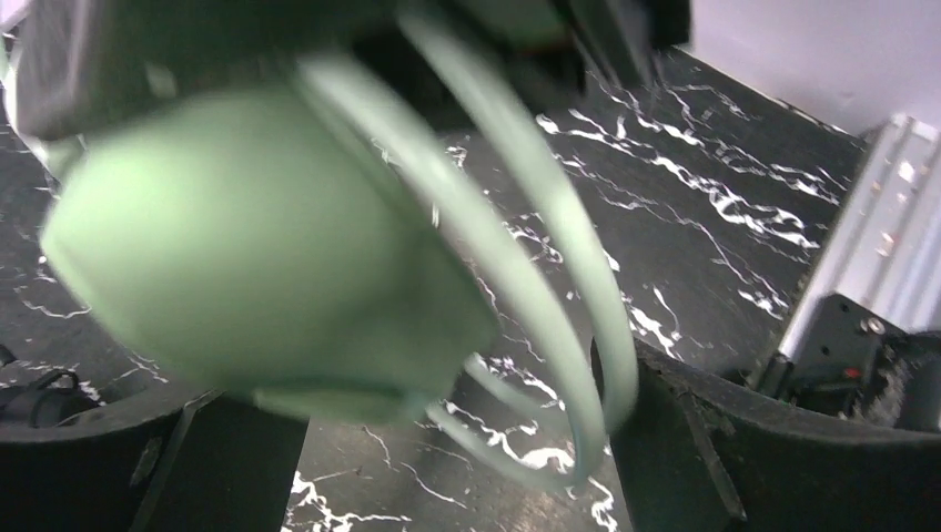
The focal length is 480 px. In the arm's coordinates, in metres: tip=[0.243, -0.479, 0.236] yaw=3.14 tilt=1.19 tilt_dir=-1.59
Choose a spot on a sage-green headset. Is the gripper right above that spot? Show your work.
Sage-green headset: at (253, 255)
Going straight down, the gripper lands at: (447, 384)
Gap right in the image ~ -0.030 m
Gap up in the image ~ -0.007 m (measured parallel to the ground, though from here the point appears above the landing spot)
Image right, in the arm's axes = (cos(yaw), sin(yaw)) = (cos(3.14), sin(3.14)) = (-1.000, 0.002)
Image up, in the arm's axes = (-sin(yaw), cos(yaw)) = (-0.002, -1.000)
Move = gap right * image right + gap up * image up = -0.030 * (-1.000, 0.002) + (-0.007) * (-0.002, -1.000) = (0.030, 0.007) m
Target = tip + move = (0.243, -0.479) + (0.030, 0.007) = (0.273, -0.472) m
Distance to move = sqrt(0.030**2 + 0.007**2) = 0.031 m
Lined up (within 0.02 m)? 0.031 >= 0.02, so no
